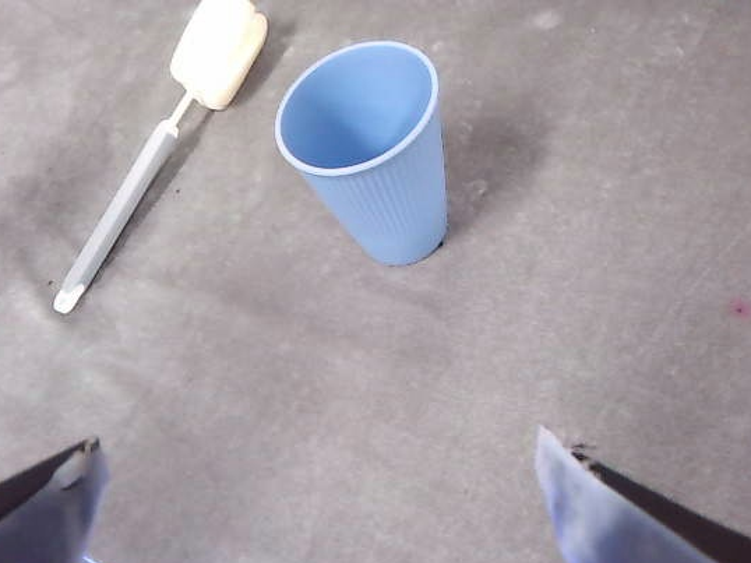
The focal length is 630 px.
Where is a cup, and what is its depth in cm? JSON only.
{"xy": [359, 122], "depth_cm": 36.3}
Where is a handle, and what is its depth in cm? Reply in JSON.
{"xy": [157, 150], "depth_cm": 49.2}
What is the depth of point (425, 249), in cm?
37.6
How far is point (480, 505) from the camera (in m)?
0.317
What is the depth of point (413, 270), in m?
0.386
